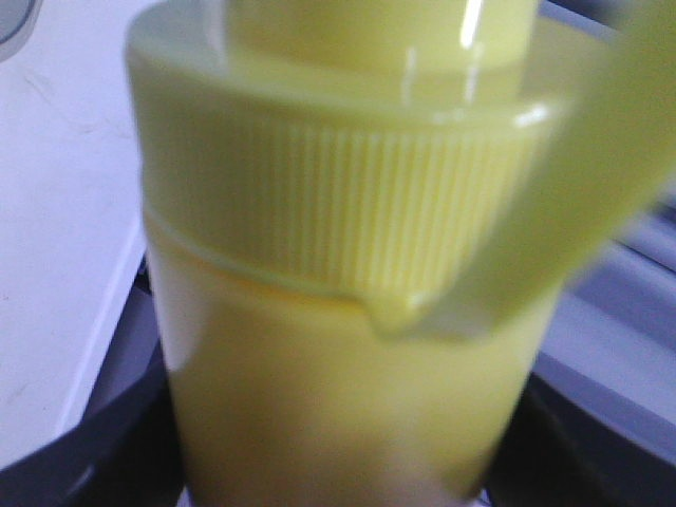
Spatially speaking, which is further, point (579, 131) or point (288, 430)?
point (579, 131)

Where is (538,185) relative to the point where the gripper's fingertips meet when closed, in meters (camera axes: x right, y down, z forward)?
(0.065, -0.051, 0.057)

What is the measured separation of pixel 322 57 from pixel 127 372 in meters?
0.39

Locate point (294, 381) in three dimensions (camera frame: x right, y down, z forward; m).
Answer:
(-0.005, 0.017, 0.062)

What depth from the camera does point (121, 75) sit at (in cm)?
27.5

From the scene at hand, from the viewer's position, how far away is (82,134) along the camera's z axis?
27.4cm

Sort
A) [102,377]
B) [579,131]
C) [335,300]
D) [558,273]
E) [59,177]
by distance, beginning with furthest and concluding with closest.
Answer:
[102,377]
[59,177]
[558,273]
[579,131]
[335,300]

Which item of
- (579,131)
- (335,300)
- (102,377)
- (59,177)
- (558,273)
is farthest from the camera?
(102,377)

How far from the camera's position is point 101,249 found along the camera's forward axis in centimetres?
33.1

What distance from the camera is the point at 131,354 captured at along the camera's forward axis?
1.298ft

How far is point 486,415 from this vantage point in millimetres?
71

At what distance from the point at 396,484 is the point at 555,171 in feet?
0.47

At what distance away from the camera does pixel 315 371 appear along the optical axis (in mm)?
61

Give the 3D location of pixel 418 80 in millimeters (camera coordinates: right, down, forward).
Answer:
(11, -20, 65)

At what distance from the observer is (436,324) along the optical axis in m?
0.06

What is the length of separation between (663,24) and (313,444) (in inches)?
8.27

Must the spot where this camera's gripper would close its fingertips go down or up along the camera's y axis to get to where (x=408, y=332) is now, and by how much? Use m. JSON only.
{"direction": "up", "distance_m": 0.022}

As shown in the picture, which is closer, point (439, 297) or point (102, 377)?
point (439, 297)

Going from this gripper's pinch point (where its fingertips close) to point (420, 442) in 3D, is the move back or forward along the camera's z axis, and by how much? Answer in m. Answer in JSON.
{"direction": "back", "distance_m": 0.048}

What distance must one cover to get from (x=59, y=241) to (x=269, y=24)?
0.27 metres

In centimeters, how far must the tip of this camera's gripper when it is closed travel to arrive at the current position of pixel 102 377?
34.8

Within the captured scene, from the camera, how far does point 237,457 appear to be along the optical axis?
2.84 inches

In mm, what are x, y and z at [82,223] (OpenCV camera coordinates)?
(-146, -11, 304)

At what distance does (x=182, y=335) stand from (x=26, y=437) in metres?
0.36

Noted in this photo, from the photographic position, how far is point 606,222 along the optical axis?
233 mm

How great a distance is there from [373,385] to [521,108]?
7.0 centimetres
